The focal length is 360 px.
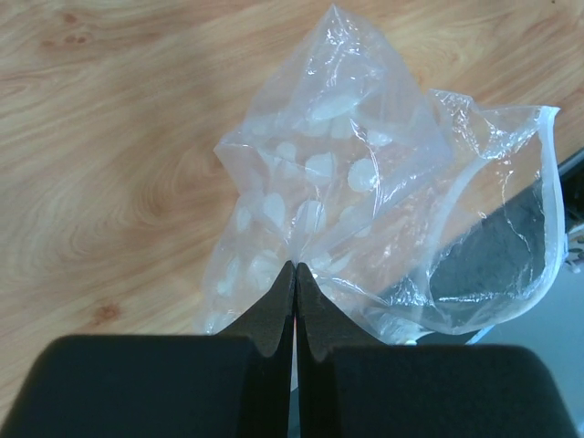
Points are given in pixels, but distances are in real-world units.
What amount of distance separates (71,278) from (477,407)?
244mm

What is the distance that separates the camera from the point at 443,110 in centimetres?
33.1

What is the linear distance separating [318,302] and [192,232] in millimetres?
166

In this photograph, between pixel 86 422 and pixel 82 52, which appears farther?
pixel 82 52

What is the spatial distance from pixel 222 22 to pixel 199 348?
0.808 ft

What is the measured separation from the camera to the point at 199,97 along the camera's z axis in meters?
0.232

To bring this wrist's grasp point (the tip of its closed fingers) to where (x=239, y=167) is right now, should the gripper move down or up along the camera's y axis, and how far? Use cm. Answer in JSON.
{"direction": "up", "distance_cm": 5.9}

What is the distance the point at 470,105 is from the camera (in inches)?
13.52

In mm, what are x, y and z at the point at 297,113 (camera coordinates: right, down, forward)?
(-1, -80, 262)

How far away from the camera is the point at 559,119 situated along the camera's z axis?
417mm

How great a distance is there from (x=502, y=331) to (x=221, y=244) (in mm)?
380

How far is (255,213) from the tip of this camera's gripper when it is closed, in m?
0.112

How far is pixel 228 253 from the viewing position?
0.259 meters

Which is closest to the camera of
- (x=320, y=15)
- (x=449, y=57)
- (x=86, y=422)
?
(x=86, y=422)

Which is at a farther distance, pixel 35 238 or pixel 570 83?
pixel 570 83

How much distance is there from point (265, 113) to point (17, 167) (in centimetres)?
15.2

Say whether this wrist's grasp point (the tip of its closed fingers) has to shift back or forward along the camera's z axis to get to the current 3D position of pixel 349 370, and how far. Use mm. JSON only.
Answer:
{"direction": "back", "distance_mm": 117}

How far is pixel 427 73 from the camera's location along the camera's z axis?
0.314 m

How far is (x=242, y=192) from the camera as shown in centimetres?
25.6

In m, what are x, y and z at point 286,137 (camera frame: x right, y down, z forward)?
(-0.008, -0.062, 0.263)

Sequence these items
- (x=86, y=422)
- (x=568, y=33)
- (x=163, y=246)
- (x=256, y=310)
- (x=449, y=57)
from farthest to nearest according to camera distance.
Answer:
(x=568, y=33)
(x=449, y=57)
(x=163, y=246)
(x=256, y=310)
(x=86, y=422)

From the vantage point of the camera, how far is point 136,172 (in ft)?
0.734

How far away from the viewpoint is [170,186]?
0.234 m

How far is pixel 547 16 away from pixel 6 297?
53.1 cm

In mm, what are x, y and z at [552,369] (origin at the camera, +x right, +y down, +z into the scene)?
(375, 217, 519)

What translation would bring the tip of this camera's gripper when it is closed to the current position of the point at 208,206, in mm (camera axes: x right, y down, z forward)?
(-61, -31, 99)

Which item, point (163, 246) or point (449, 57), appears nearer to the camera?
point (163, 246)
